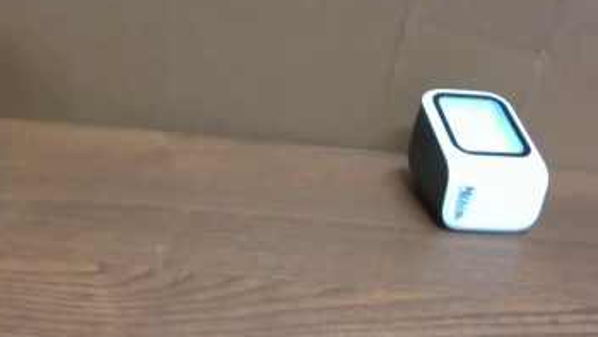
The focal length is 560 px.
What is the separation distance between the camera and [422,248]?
475mm

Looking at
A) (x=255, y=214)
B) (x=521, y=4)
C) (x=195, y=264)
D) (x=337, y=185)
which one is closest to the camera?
(x=195, y=264)

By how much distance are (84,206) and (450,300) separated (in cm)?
29.8

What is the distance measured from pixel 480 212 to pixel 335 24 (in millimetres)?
237

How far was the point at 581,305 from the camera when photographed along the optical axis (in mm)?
438

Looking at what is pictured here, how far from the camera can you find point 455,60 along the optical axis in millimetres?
621

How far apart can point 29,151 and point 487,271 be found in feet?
1.421

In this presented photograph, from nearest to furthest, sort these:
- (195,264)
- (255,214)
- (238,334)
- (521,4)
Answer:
(238,334), (195,264), (255,214), (521,4)

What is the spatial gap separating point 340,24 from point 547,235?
0.280 m

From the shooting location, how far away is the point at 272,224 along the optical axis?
47.3cm

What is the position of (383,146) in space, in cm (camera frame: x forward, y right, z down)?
(65.7, 9.2, -2.4)

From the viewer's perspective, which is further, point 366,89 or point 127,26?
point 366,89

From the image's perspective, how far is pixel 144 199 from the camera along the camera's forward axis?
0.475 meters

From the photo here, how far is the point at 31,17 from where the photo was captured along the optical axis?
56.7 cm

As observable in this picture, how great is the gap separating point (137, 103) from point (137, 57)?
0.052 metres

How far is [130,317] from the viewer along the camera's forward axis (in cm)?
34.1

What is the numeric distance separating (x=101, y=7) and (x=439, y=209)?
1.283 feet

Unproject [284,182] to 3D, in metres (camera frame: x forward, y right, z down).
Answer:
(0.547, -0.016, 0.014)

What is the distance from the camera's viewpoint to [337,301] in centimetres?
39.4

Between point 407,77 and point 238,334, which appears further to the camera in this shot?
point 407,77

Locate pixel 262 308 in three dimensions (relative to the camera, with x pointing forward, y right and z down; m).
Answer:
(0.372, -0.025, 0.095)

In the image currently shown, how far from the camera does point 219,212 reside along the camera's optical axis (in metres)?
0.477

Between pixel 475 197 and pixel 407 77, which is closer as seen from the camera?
pixel 475 197
